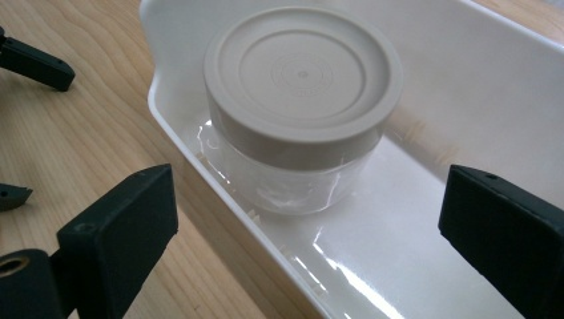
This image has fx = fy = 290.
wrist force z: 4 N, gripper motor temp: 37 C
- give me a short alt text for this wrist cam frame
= A gripper's black fingers reach toward a lidded container on a wood-grain surface.
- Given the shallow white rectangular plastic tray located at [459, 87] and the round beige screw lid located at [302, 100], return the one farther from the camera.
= shallow white rectangular plastic tray
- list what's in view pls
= A clear container with a pale lid, a white tray, a wood-grain surface, black gripper fingers and some dark parts at the left edge.
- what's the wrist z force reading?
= 4 N
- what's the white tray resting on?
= The white tray is on a light wood-grain surface.
